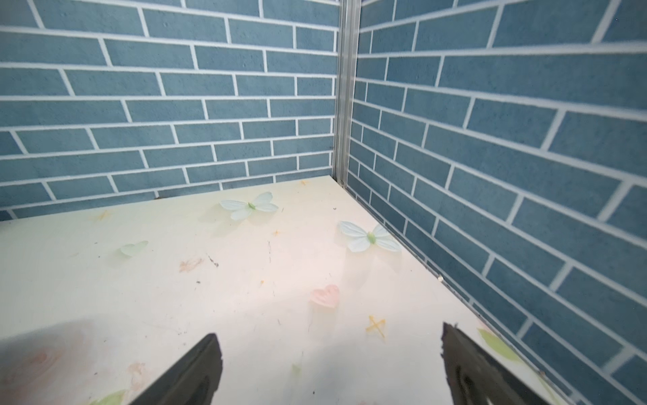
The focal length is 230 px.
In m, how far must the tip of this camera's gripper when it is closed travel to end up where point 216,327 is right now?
0.21

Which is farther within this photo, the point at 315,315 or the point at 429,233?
the point at 429,233

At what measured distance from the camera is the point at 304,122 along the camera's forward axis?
0.54m

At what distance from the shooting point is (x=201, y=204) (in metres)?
0.46

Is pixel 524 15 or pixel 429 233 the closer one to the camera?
pixel 524 15

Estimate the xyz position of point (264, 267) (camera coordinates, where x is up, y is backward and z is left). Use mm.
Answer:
(-77, -325, 88)

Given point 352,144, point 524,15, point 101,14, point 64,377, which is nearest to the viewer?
point 64,377

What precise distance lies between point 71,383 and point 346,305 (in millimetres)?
263

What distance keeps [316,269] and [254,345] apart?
0.12 m

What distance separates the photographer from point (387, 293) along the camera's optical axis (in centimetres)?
29.6

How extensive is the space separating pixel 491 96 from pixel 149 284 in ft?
1.56

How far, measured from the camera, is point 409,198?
0.43m

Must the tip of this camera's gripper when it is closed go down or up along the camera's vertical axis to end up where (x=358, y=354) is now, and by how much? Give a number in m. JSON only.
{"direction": "down", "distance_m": 0.086}

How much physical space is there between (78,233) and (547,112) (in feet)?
2.15

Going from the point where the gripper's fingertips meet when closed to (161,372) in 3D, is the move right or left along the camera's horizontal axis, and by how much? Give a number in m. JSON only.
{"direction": "left", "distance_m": 0.153}

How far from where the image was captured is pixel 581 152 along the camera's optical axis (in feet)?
0.69

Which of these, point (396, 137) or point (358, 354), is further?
point (396, 137)

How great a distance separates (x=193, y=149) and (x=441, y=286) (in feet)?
1.70

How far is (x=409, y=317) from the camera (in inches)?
10.56

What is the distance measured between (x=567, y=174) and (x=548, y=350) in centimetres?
19.2

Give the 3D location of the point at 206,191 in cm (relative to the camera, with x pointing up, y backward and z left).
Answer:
(3.9, -52.9, 27.9)

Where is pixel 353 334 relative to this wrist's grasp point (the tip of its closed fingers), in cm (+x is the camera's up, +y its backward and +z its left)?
(-7.6, -15.3, -2.9)

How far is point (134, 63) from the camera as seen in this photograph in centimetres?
38.9

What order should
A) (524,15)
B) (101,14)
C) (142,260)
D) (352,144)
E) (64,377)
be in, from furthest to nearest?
(352,144) → (101,14) → (142,260) → (524,15) → (64,377)

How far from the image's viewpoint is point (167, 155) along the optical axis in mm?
468

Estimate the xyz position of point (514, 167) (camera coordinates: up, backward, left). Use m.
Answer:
(0.045, -0.264, -0.218)

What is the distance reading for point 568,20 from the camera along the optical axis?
0.652 feet
